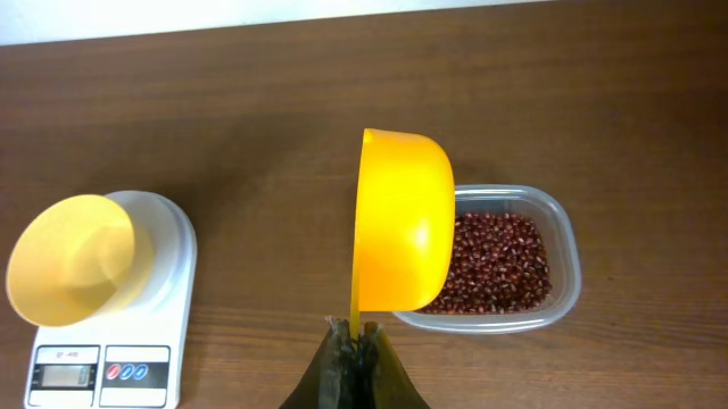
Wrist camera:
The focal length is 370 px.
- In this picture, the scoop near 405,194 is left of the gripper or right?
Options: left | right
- right
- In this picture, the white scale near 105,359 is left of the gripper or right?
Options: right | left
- left
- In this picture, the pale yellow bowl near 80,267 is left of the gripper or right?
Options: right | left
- left
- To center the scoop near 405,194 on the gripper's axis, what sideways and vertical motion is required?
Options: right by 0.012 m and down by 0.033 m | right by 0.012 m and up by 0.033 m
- right by 0.012 m and up by 0.033 m
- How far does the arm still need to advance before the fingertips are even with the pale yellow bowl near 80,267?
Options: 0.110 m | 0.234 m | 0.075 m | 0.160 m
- 0.234 m
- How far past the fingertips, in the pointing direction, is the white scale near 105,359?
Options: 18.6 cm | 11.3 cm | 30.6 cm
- 18.6 cm
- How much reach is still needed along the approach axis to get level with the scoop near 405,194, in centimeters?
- 1.7 cm.
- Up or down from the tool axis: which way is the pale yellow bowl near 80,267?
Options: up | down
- down
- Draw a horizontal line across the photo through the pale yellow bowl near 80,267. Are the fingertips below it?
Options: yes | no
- yes
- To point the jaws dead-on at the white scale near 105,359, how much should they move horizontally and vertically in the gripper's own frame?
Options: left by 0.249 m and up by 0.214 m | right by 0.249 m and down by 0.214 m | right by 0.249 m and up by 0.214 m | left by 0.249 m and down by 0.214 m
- left by 0.249 m and down by 0.214 m
